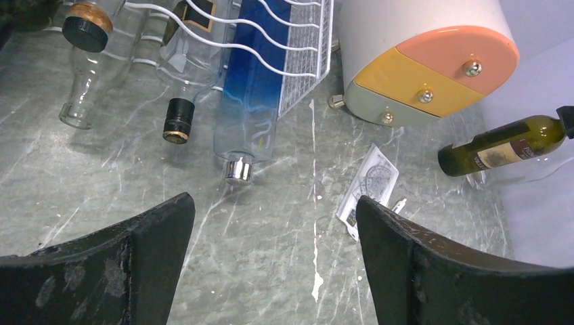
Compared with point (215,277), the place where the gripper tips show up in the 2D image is higher.
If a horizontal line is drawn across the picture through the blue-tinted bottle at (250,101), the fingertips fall below it.
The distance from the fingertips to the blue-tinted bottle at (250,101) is 10.2 inches.
